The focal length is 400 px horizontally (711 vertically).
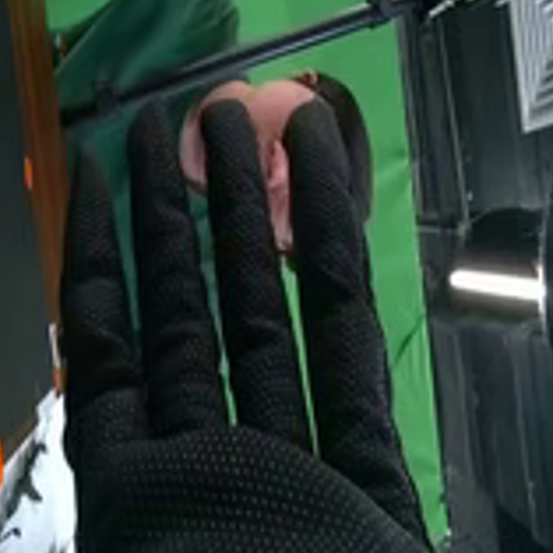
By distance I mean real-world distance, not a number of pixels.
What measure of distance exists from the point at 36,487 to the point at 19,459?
0.03 m

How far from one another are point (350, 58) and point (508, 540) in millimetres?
1817

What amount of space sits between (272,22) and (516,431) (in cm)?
177.0

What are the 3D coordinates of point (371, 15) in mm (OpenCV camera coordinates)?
(134, -210, 573)

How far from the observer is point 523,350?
2.08 m

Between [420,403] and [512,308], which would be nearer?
[420,403]

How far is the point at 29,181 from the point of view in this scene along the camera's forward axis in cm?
34.0

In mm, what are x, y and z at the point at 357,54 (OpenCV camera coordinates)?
(276, -434, 1392)

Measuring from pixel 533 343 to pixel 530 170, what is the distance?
46.8 cm

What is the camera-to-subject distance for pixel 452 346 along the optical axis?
2502 millimetres

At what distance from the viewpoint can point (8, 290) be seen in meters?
0.28

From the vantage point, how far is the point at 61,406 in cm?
35.6

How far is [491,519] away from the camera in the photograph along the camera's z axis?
2.36 metres

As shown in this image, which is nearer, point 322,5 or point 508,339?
point 322,5

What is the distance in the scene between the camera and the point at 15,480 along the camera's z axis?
0.845ft

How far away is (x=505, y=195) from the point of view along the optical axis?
6.964ft

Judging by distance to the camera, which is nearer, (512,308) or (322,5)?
(322,5)

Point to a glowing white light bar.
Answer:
(498, 283)
